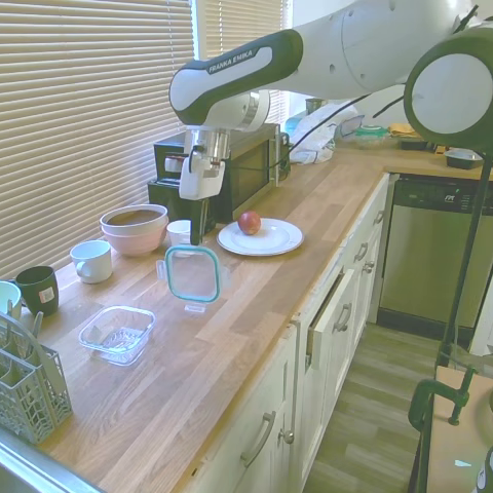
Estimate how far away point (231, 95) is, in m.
0.579
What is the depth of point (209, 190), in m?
0.802
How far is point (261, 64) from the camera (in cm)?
53.1
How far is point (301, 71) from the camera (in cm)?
51.0
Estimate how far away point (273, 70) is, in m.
0.518
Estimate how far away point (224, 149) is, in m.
0.777
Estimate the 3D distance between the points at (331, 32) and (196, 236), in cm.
45.3
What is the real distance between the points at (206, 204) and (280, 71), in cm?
35.9
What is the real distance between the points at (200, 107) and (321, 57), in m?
0.196
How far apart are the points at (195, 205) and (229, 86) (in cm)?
28.3
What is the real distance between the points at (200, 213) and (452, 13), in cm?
51.0
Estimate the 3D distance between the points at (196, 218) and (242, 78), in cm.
32.4
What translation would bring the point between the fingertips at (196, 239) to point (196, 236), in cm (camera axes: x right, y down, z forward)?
0.0, -0.6, -1.0
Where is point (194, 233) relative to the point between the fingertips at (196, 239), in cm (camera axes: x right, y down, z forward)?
-0.4, -1.2, -1.2
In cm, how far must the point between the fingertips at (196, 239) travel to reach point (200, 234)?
2.0
